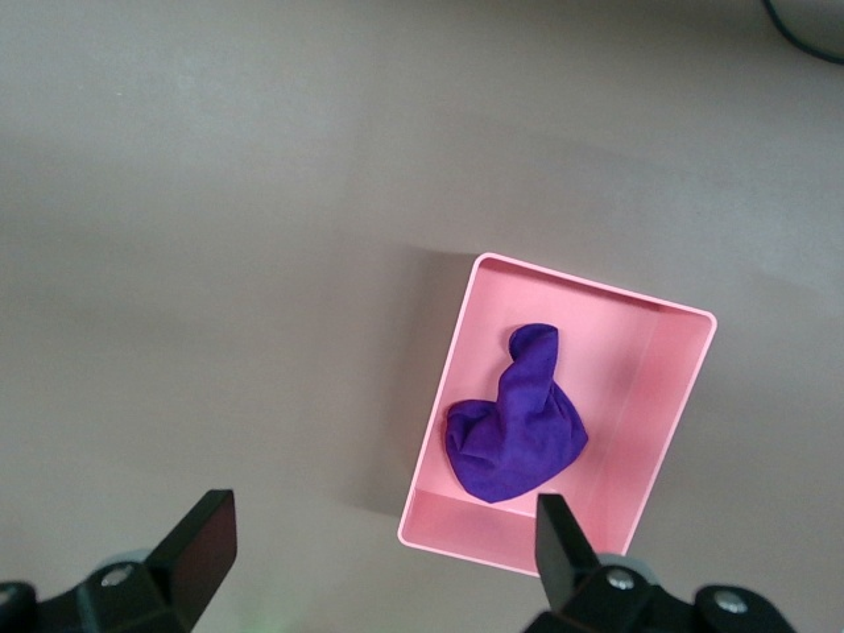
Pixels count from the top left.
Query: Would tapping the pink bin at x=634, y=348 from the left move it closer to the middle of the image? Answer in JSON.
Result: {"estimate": "no"}
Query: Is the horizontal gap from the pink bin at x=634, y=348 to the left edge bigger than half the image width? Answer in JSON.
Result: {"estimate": "yes"}
